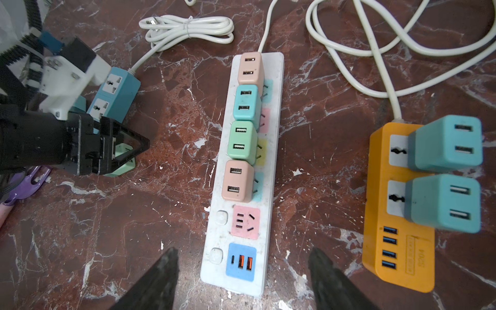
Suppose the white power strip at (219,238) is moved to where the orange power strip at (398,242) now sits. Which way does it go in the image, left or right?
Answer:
right
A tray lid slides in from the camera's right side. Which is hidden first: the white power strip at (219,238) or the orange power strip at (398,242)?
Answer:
the orange power strip
